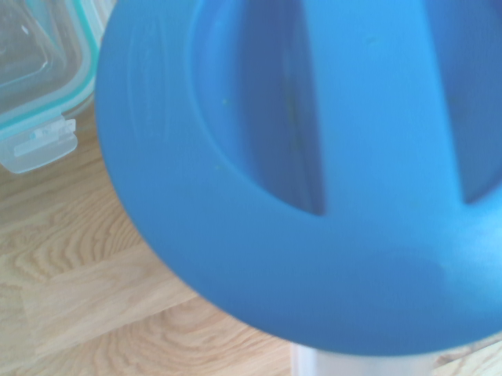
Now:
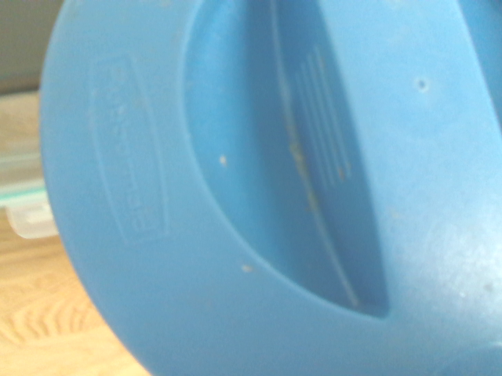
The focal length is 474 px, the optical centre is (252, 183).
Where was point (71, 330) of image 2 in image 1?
[94, 260]
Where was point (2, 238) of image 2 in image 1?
[7, 180]
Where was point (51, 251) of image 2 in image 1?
[58, 184]
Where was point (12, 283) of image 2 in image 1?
[26, 223]
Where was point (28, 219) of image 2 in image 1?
[15, 153]
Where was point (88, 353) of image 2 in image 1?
[115, 279]
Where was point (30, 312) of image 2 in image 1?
[49, 248]
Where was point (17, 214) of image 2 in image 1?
[1, 149]
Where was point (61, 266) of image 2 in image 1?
[71, 198]
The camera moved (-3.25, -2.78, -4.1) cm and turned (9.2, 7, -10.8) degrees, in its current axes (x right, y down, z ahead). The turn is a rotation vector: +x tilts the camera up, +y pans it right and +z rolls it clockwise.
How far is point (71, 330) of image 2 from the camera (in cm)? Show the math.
Same point in image 1: (94, 260)
Lens distortion: small
With the camera's turn undone = (94, 260) rotated by (-9.2, -7, 10.8) degrees = (-1, 307)
Disparity in x = -1 - 71 = -72 px
Pixels from centre = -1 - 252 = -253 px
Depth = (focal length · move right - pixels from centre · move ahead) / disparity = (474 · (-3.25) - (-253) · (-4.1)) / (-72) = (-1540.5 - 1037.3) / (-72) = -2577.8 / (-72) = 35.8 cm
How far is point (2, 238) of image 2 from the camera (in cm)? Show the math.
Same point in image 1: (7, 180)
Lens distortion: small
With the camera's turn undone = (7, 180) rotated by (-9.2, -7, 10.8) degrees = (-75, 203)
Disparity in x = -75 - 2 = -77 px
Pixels from centre = -75 - 252 = -327 px
Depth = (focal length · move right - pixels from centre · move ahead) / disparity = (474 · (-3.25) - (-327) · (-4.1)) / (-77) = (-1540.5 - 1340.7) / (-77) = -2881.2 / (-77) = 37.4 cm
